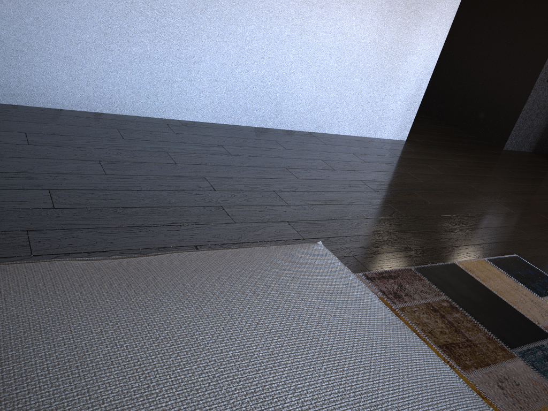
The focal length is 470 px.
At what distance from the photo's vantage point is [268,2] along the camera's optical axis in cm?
299

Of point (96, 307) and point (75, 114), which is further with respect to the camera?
point (75, 114)

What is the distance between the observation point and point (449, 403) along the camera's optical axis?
0.82m

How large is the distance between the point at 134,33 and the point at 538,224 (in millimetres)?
2756

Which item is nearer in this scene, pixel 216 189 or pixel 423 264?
pixel 423 264

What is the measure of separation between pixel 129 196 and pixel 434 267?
136 cm

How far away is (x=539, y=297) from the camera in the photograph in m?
2.11

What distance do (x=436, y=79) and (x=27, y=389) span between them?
592 centimetres

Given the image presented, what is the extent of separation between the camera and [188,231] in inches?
72.7

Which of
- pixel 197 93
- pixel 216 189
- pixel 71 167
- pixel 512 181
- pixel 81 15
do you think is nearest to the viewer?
pixel 71 167

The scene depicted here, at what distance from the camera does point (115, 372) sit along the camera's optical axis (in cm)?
66

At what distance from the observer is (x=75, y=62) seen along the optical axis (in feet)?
8.58

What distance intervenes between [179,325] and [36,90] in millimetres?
2299

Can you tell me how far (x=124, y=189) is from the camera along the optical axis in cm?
202

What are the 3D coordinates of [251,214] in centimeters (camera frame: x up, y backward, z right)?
(-3, -213, -10)

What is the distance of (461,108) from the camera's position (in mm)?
5485

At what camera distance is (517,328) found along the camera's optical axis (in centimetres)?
182

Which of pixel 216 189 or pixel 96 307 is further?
pixel 216 189

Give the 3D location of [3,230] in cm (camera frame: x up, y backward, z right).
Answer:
(-7, -155, -89)

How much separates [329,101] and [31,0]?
2.06 meters

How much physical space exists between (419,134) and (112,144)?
10.4 feet

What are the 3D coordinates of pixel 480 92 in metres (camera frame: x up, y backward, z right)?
(1.29, -5.28, 2.29)

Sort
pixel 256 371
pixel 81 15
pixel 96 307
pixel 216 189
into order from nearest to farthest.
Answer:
pixel 256 371 → pixel 96 307 → pixel 216 189 → pixel 81 15
